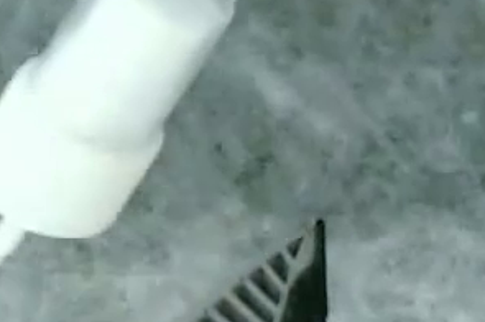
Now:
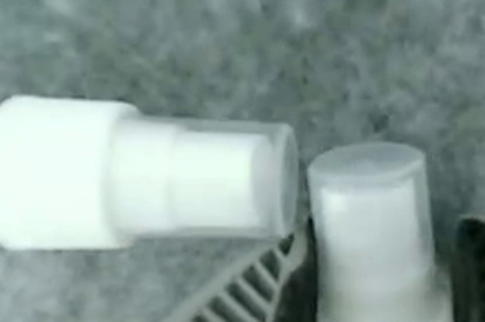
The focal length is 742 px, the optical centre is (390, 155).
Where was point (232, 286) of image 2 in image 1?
on the gripper
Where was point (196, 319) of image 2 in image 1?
on the gripper
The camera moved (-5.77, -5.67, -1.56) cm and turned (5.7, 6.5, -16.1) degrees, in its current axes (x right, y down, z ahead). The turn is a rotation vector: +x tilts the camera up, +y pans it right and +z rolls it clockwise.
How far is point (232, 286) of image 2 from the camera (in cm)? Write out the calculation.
In image 1: it moves with the camera, so can't triangulate
Depth by eye ≈ 11.2 cm
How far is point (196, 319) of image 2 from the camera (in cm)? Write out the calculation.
In image 1: it moves with the camera, so can't triangulate
Depth by eye ≈ 10.5 cm
